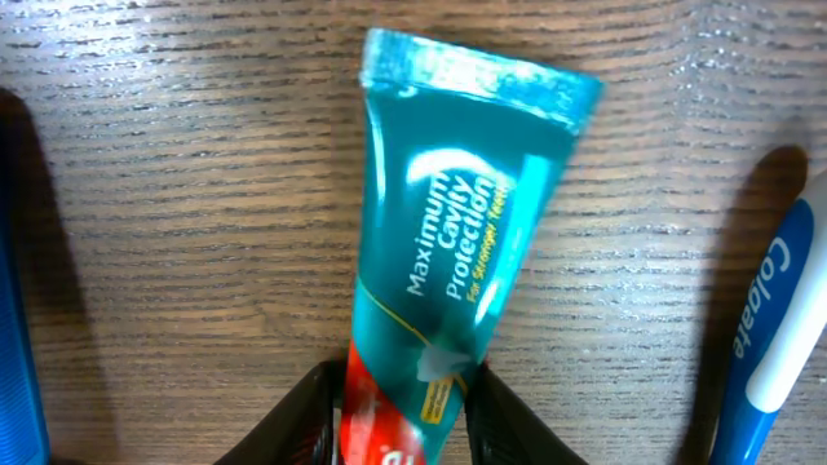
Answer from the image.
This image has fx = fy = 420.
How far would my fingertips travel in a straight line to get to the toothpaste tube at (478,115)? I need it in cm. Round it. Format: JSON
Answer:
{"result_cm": 6}
